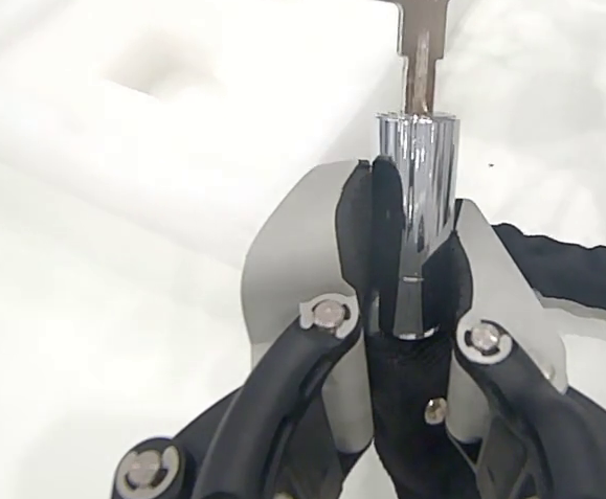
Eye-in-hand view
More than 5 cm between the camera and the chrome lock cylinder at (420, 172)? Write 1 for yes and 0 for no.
1
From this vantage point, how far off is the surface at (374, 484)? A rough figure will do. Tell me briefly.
Roughly 17 cm.
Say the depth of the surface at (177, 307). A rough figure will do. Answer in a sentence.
That's 22 cm.
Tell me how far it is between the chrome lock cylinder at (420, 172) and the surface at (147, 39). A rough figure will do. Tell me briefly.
About 21 cm.
